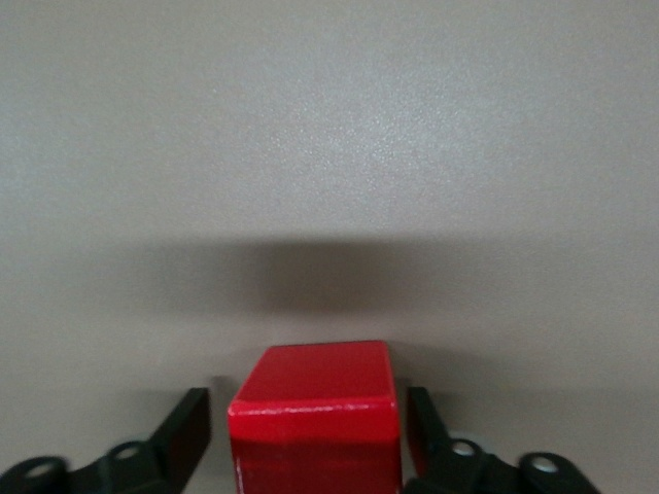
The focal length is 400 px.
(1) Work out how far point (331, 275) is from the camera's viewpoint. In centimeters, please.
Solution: About 15.3 centimetres
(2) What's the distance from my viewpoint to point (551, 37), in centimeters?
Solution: About 14.1 centimetres
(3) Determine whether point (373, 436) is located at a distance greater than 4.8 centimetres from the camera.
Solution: Yep
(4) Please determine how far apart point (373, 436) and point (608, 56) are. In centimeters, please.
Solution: About 15.2 centimetres
